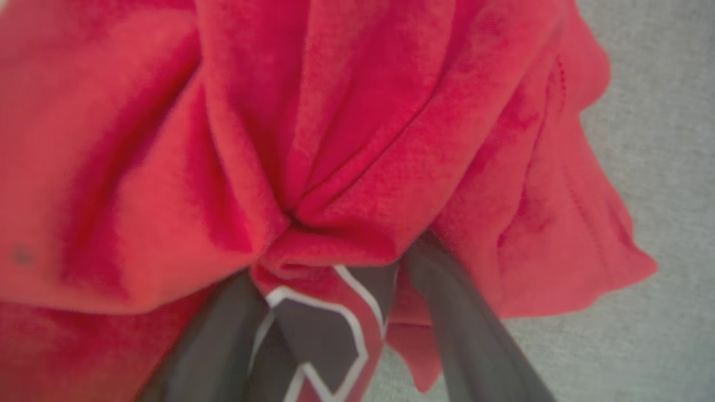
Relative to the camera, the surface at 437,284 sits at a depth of 7.3 cm.
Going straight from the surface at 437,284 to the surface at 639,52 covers 8.6 cm.
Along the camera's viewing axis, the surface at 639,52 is 7.1 cm out.
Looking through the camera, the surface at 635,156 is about 7.8 cm away.
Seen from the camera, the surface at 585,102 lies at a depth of 7.8 cm.
